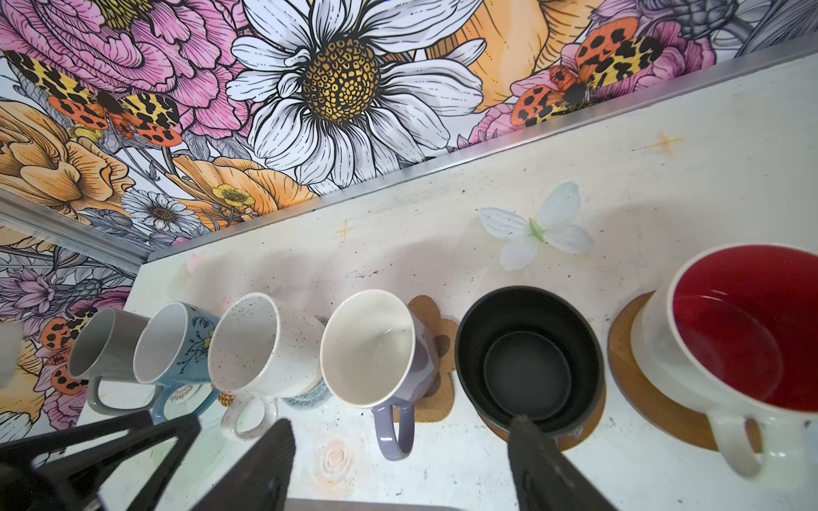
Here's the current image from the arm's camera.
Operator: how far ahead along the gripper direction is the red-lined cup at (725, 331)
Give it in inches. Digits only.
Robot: 4.0
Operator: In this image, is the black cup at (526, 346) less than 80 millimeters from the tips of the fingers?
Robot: No.
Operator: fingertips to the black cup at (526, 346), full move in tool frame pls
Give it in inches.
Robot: right 4.5, down 3.3 and forward 5.3
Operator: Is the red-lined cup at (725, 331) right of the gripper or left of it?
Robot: right
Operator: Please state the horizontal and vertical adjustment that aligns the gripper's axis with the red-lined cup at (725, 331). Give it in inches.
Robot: right 9.3 and down 1.6
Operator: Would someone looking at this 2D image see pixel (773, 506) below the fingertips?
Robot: Yes.
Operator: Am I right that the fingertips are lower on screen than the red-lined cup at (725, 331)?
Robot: Yes.
